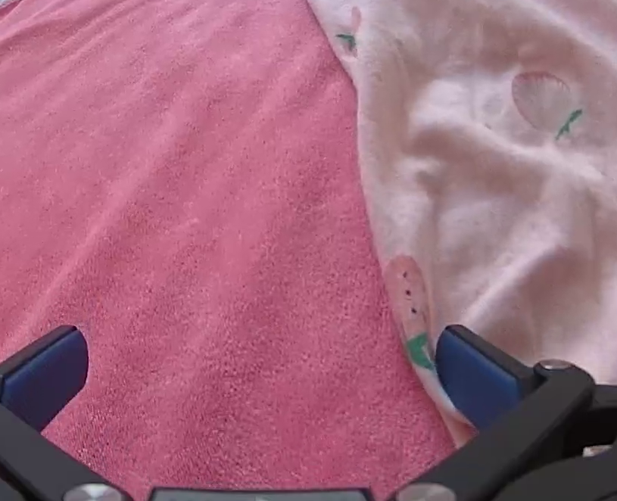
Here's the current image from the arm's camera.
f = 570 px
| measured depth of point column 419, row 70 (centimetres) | 21 |
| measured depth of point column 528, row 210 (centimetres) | 17 |
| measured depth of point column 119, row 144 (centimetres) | 24 |
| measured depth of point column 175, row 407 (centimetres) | 16 |
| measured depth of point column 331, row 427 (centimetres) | 15 |
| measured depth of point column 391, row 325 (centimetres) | 17 |
